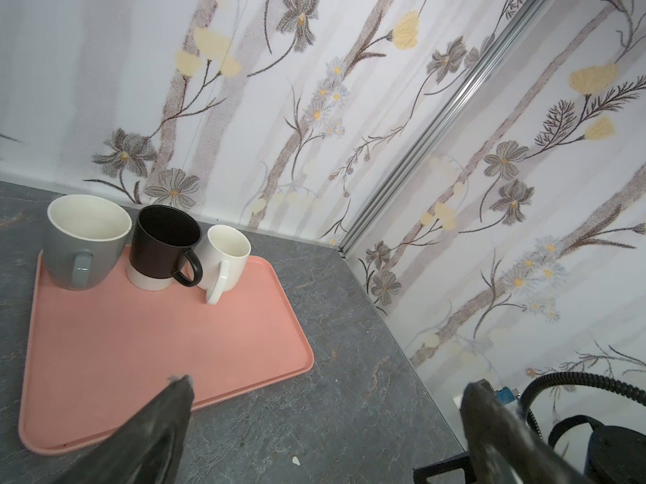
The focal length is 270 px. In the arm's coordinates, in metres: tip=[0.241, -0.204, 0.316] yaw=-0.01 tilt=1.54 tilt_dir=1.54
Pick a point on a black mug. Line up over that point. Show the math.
Black mug: pixel (167, 232)
Going straight down, the gripper lands: below the picture
Offset right in the picture: about -0.139 m
Offset up in the picture: about 0.336 m
Picture right, in the arm's axes = (cos(yaw), sin(yaw)) = (cos(-0.01), sin(-0.01)) = (1.000, -0.010)
Picture up, in the arm's axes = (-sin(yaw), cos(yaw)) = (0.010, 1.000)
Move = offset right * picture right + offset up * picture up = -0.139 * (1.000, -0.010) + 0.336 * (0.010, 1.000) = (-0.136, 0.337) m
Goal = tip + move = (0.241, -0.204) + (-0.136, 0.337) = (0.105, 0.133) m
Length of the move = sqrt((-0.136)^2 + 0.337^2) = 0.363 m
Lined up before the move (within 0.02 m)? 0.363 >= 0.02, so no
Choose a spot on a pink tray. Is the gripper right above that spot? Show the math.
Pink tray: pixel (116, 336)
Going straight down, the gripper lands: below the picture
Offset right in the picture: about -0.112 m
Offset up in the picture: about 0.197 m
Picture right, in the arm's axes = (cos(yaw), sin(yaw)) = (cos(-0.01), sin(-0.01)) = (1.000, -0.010)
Picture up, in the arm's axes = (-sin(yaw), cos(yaw)) = (0.010, 1.000)
Move = offset right * picture right + offset up * picture up = -0.112 * (1.000, -0.010) + 0.197 * (0.010, 1.000) = (-0.110, 0.198) m
Goal = tip + move = (0.241, -0.204) + (-0.110, 0.198) = (0.131, -0.006) m
Length of the move = sqrt((-0.110)^2 + 0.198^2) = 0.227 m
Lined up (within 0.02 m)? 0.227 >= 0.02, so no
